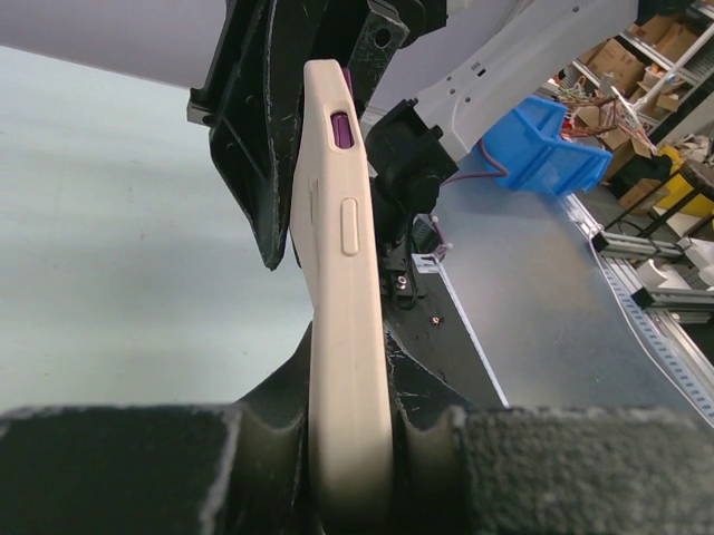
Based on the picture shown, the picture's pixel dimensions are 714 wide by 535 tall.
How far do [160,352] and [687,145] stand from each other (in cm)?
435.8

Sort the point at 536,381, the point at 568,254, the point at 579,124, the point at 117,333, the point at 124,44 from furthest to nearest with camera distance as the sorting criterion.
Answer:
the point at 579,124 → the point at 568,254 → the point at 124,44 → the point at 536,381 → the point at 117,333

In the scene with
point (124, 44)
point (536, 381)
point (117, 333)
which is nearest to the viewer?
point (117, 333)

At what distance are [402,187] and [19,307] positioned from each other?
0.325 meters

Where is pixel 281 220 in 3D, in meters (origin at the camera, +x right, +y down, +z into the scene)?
(-0.035, -0.023, 0.194)

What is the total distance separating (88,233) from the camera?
0.364m

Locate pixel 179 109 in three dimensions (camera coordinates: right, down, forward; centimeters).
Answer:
(-22.2, -19.7, 52.9)

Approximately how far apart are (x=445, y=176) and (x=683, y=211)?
3773 mm

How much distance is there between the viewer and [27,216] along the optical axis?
35.0 cm

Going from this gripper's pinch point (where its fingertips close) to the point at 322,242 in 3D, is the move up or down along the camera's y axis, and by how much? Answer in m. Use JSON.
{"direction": "up", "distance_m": 0.023}

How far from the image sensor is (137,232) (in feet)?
1.263

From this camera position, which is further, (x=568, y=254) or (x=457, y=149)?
(x=568, y=254)

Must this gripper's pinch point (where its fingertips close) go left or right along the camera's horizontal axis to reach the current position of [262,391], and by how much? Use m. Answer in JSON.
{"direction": "left", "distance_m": 0.017}

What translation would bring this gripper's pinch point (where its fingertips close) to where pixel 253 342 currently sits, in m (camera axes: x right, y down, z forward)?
(-0.087, 0.042, 0.213)

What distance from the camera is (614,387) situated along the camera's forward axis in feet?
1.721

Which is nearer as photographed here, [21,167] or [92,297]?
[92,297]

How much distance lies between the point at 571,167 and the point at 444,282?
1.378ft

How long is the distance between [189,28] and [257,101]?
1.558 ft

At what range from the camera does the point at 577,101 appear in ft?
11.471

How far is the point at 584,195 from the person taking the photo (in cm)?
321.8

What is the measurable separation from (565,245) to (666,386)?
0.252 meters

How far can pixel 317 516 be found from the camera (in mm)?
64

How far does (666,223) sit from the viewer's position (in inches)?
131.74

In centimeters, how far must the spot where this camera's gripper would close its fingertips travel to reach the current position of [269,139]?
9.3

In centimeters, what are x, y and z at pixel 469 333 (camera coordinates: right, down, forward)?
(11.8, 6.9, 47.5)

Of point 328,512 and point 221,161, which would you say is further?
point 221,161

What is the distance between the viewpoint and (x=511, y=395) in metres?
0.445
